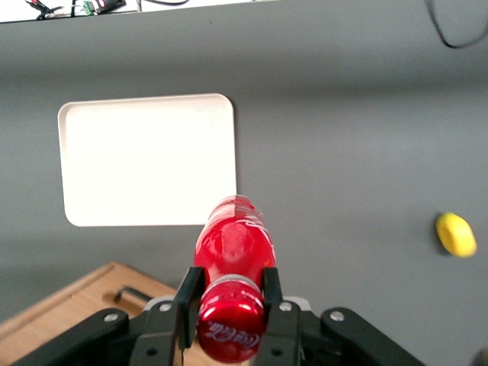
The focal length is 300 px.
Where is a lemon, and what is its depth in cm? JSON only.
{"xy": [457, 234], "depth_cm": 54.3}
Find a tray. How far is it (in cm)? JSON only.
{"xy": [146, 160], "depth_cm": 61.0}
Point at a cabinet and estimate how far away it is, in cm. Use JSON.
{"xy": [77, 313], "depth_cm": 45.2}
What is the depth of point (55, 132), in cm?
61.7
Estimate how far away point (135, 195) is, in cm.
61.7
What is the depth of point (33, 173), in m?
0.626
